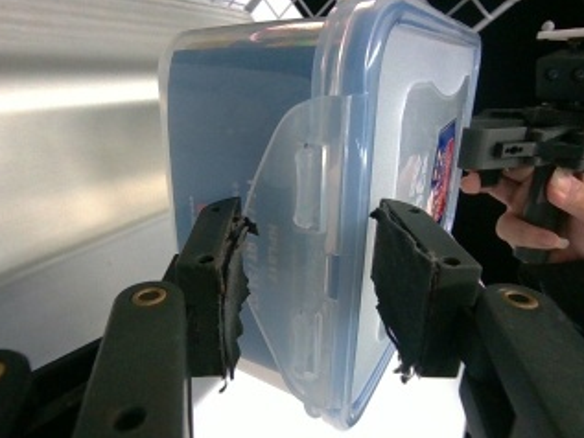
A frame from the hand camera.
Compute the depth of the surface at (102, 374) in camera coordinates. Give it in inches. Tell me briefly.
Along the camera's viewing axis, the surface at (102, 374) is 2.0 inches out.
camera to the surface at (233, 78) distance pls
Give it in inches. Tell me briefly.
The surface at (233, 78) lies at roughly 4.3 inches from the camera.
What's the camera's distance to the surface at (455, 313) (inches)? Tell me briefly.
From the viewpoint of this photo, the surface at (455, 313) is 3.0 inches away.
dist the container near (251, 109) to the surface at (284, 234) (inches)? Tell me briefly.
The straight-line distance between the container near (251, 109) and the surface at (284, 234) is 1.4 inches.
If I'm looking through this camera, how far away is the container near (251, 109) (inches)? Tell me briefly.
Along the camera's viewing axis, the container near (251, 109) is 4.2 inches out.
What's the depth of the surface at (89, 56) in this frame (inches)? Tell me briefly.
The range from the camera to the surface at (89, 56) is 8.0 inches.
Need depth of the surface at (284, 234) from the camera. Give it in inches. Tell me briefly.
The depth of the surface at (284, 234) is 4.4 inches.
